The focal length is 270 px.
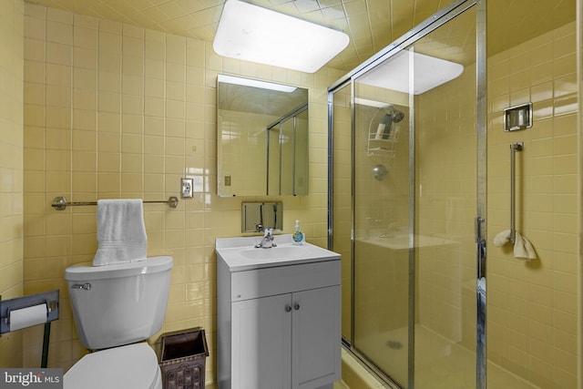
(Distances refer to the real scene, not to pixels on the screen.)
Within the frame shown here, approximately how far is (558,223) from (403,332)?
109 centimetres

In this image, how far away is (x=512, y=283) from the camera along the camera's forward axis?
1.78 metres

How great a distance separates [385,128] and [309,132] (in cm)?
57

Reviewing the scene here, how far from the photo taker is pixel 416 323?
1.48m

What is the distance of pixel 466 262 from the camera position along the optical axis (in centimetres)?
121

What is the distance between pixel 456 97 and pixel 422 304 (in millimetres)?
1052

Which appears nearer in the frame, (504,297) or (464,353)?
(464,353)

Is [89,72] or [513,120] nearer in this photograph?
[89,72]

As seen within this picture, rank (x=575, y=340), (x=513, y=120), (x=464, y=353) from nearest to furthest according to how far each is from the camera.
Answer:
(x=464, y=353) → (x=575, y=340) → (x=513, y=120)

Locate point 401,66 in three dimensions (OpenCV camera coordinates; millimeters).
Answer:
(618, -718, 1539)

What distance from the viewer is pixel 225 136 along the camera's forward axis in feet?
5.68

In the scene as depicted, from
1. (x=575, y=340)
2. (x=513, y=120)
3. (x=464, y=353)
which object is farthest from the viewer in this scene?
(x=513, y=120)

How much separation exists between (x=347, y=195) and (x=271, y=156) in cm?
62

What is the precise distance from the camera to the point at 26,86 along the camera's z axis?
4.50 feet

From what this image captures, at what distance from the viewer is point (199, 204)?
1689mm

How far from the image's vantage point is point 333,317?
153cm

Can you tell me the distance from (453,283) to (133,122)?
187 centimetres

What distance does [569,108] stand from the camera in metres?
1.50

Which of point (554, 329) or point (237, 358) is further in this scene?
point (554, 329)

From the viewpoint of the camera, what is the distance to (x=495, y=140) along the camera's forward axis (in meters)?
1.86

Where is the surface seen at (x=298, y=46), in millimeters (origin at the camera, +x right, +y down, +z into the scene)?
(39, -850, 1564)

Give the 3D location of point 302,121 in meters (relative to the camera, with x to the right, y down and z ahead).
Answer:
(0.08, -0.52, 1.95)

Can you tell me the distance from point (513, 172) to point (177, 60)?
7.23 feet
